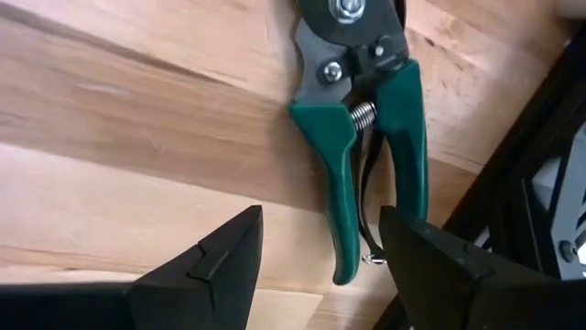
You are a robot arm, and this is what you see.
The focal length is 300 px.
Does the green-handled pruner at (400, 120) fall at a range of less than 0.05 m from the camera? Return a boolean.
False
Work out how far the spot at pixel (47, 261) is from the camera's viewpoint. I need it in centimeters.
12.7 cm
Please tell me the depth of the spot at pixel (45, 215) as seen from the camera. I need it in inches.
4.7 in
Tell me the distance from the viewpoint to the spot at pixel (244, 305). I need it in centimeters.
8.1 cm
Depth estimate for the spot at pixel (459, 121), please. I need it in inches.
5.6 in
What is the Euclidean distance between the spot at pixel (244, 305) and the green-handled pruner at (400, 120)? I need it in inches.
3.4 in
